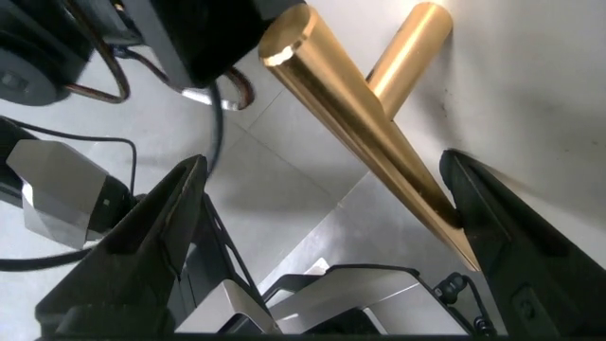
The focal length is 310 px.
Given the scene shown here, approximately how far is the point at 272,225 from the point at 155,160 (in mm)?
350

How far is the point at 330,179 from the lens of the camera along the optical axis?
2.632ft

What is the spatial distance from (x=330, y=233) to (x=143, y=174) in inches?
19.43

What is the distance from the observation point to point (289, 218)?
830 mm

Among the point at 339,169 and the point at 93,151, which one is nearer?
the point at 93,151

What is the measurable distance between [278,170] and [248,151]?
0.308 ft

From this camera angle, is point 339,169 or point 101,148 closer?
point 101,148

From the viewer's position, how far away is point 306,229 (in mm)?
885

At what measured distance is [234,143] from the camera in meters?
0.632

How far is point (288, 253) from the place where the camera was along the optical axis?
0.922 m

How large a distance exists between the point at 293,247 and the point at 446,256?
0.419m

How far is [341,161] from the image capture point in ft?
2.556

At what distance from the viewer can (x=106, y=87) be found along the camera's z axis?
1.652 ft

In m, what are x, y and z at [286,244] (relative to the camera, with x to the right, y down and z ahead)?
(-0.042, 0.213, 0.892)

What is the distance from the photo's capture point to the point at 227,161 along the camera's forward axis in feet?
2.137

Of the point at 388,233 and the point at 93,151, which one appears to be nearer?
the point at 93,151

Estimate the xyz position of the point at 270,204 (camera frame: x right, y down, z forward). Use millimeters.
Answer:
(-76, 83, 771)
